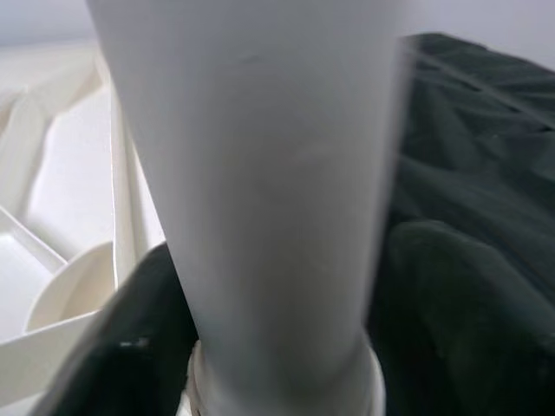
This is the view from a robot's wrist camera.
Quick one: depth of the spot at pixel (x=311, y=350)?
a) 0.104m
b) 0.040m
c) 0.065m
c

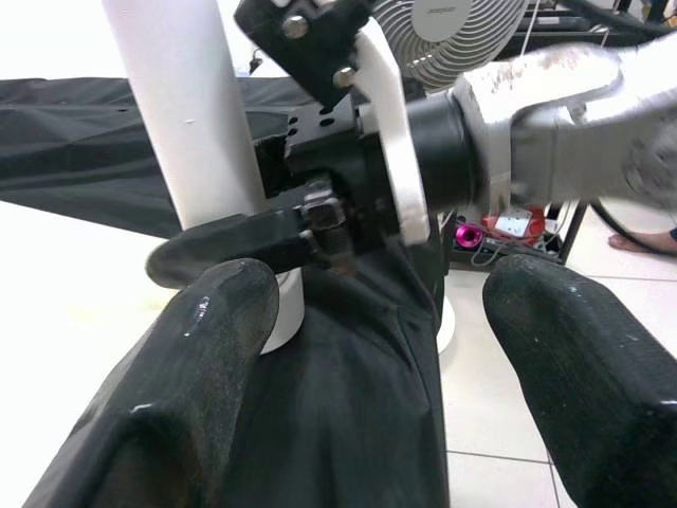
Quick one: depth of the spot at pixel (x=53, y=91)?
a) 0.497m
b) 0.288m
a

